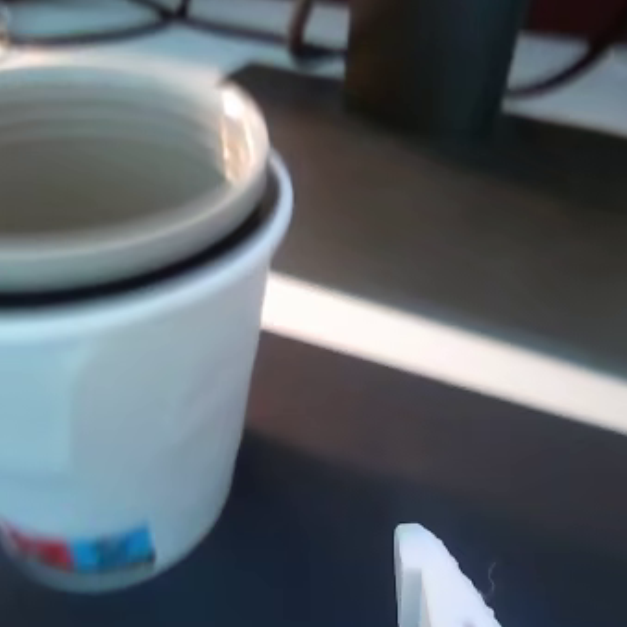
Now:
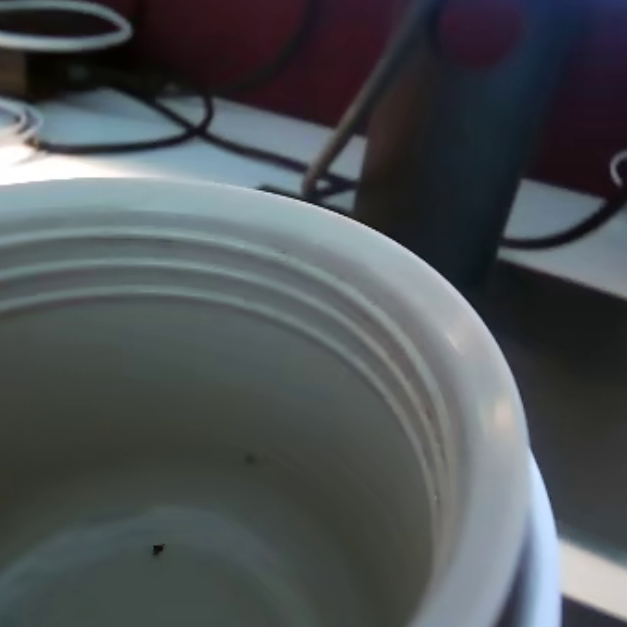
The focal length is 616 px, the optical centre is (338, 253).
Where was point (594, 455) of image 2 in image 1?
[614, 287]
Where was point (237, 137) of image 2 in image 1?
[217, 17]
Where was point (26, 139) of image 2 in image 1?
out of view
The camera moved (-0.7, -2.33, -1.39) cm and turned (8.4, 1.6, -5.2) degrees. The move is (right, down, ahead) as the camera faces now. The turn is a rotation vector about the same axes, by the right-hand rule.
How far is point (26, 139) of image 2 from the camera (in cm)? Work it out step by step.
Same point in image 1: out of view, so can't triangulate
Depth by eye: about 40.7 cm
